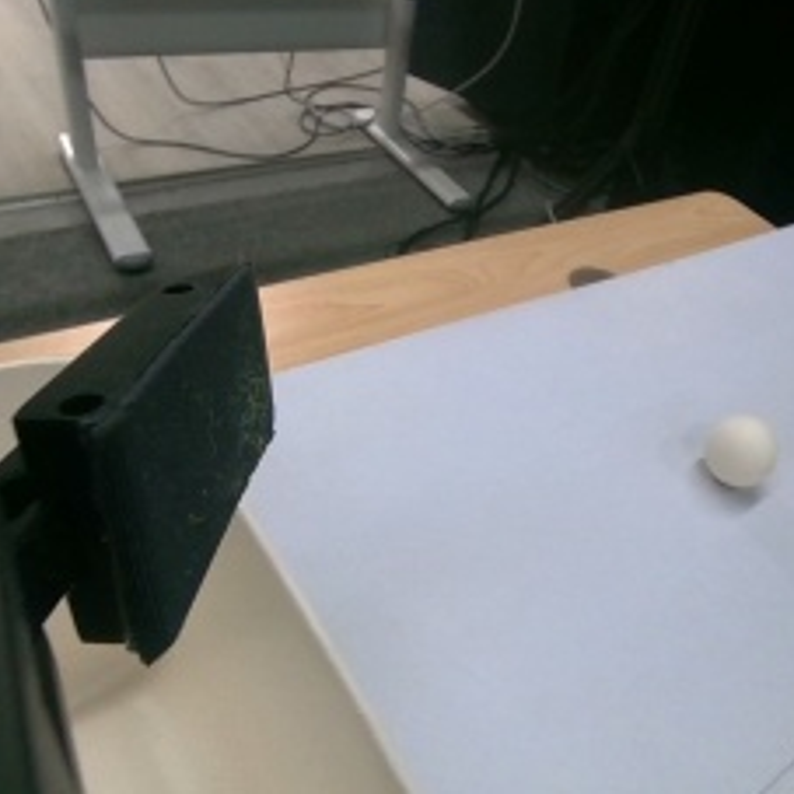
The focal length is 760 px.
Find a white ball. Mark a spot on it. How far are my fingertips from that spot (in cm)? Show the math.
Where the fingertips would meet: at (543, 341), depth ≈ 10.8 cm
White ball: at (739, 456), depth ≈ 40.7 cm
Forward = object depth − fingertip depth = 40.7 − 10.8 = 29.9 cm
Right of the fingertips ≈ 11.9 cm
Down from the fingertips ≈ 4.9 cm
Total distance = √(forward² + right² + down²) = √(29.9² + 11.9² + 4.9²) = 32.6 cm
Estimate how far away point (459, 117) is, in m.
2.386
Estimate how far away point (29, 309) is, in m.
1.369
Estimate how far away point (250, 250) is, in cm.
164.1
